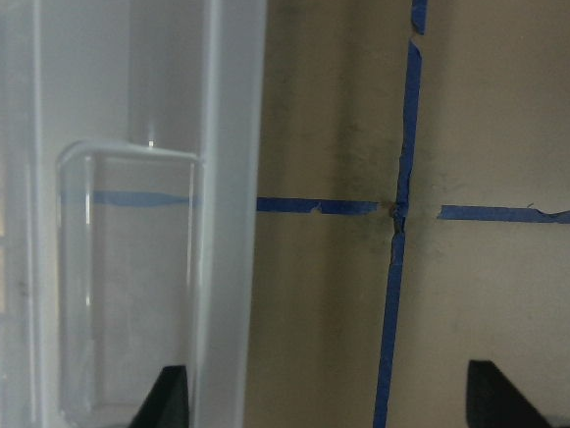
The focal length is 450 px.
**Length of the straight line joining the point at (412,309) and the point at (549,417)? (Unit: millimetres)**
Close to 149 millimetres.

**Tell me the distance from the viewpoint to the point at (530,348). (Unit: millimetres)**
Its depth is about 343 millimetres.

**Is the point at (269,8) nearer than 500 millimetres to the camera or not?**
yes

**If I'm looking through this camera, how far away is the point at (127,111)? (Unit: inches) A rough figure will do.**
12 inches from the camera.

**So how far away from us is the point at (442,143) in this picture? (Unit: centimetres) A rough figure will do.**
Depth: 31 centimetres.

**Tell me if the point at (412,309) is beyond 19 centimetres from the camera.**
yes

